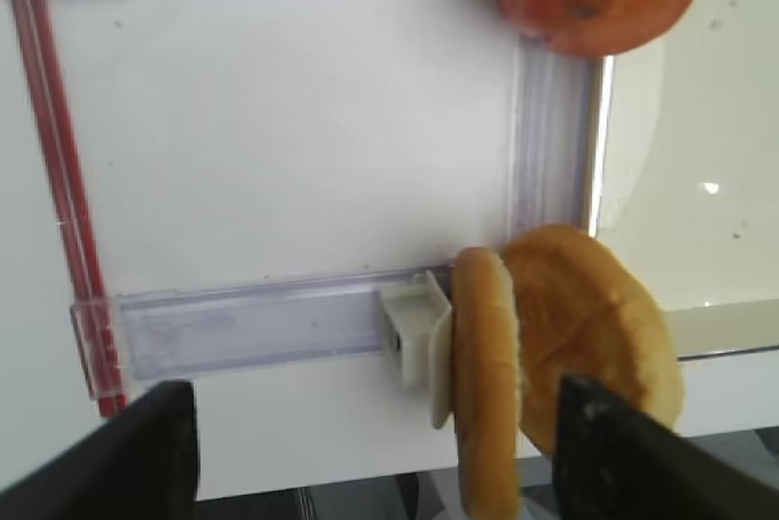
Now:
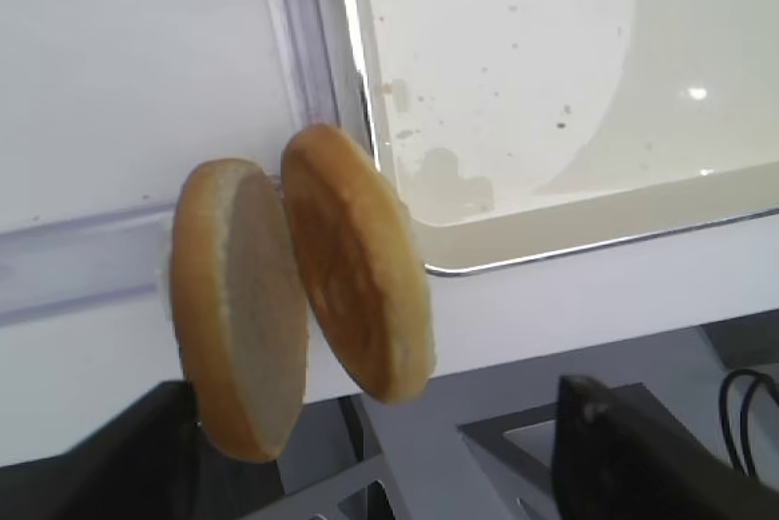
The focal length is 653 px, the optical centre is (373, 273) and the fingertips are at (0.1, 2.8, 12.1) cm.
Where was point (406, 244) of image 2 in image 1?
[670, 350]
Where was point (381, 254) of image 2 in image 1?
[649, 355]
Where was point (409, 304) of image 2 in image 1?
[668, 400]
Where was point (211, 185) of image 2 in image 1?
[495, 276]
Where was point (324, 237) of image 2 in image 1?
[561, 327]
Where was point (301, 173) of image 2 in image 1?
[543, 267]
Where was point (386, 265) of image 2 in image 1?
[653, 365]
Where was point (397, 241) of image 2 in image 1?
[664, 346]
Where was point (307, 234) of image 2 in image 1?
[531, 320]
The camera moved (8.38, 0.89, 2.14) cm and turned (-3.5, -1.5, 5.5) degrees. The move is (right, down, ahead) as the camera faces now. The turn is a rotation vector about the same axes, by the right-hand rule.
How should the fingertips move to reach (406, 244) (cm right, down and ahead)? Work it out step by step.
Same point in image 1: (670, 350)
Lens distortion: small
Without the rotation = (670, 350) rotated by (3.5, 1.5, -5.5) degrees = (694, 281)
Shift in x = 694 - 406 = 288 px
Pixels from centre = 694 - 373 = 321 px
Depth = (focal length * move right - pixels from centre * move ahead) / shift = (653 * 8.38 - 321 * 2.14) / 288 = (5472.14 - 686.94) / 288 = 4785.2 / 288 = 16.6 cm
Right of the camera = (x - centre x) * depth / focal length = (406 - 373) * 16.6 / 653 = 0.8 cm
Down from the camera = (y - centre y) * depth / focal length = (244 - 273) * 16.6 / 653 = -0.7 cm
From the fingertips = (right, down, depth) - fingertips = (0.8, -0.7, 16.6) - (0.1, 2.8, 12.1) = (0.7, -3.5, 4.5) cm
Would the fingertips close on that exact spot? no
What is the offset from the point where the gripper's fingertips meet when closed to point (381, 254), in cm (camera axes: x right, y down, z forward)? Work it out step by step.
Same point in image 1: (649, 355)
Lens distortion: small
Without the rotation = (649, 355) rotated by (3.5, 1.5, -5.5) degrees = (673, 288)
Shift in x = 673 - 381 = 292 px
Pixels from centre = 673 - 373 = 300 px
Depth = (focal length * move right - pixels from centre * move ahead) / shift = (653 * 8.38 - 300 * 2.14) / 292 = (5472.14 - 642) / 292 = 4830.14 / 292 = 16.5 cm
Right of the camera = (x - centre x) * depth / focal length = (381 - 373) * 16.5 / 653 = 0.2 cm
Down from the camera = (y - centre y) * depth / focal length = (254 - 273) * 16.5 / 653 = -0.5 cm
From the fingertips = (right, down, depth) - fingertips = (0.2, -0.5, 16.5) - (0.1, 2.8, 12.1) = (0.1, -3.3, 4.4) cm
Would the fingertips close on that exact spot? no
